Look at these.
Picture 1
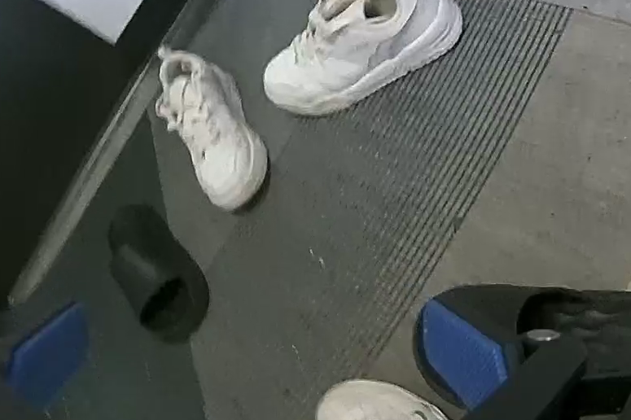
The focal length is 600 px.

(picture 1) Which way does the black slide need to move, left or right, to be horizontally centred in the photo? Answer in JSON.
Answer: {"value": "right"}
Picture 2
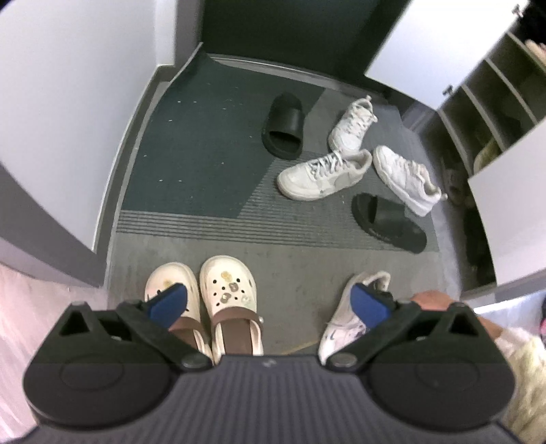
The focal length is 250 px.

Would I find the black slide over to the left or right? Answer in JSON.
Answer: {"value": "right"}
